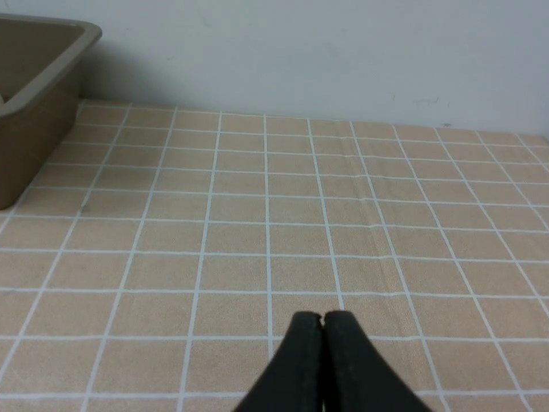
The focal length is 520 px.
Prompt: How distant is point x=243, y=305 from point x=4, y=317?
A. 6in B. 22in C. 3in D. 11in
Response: A

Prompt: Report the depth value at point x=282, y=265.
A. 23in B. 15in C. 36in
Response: B

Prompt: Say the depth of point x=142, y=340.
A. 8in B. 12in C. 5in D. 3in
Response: B

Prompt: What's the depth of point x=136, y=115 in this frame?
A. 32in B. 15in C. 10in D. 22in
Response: D

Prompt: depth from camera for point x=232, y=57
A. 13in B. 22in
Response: B

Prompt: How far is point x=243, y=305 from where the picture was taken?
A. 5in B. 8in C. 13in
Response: C

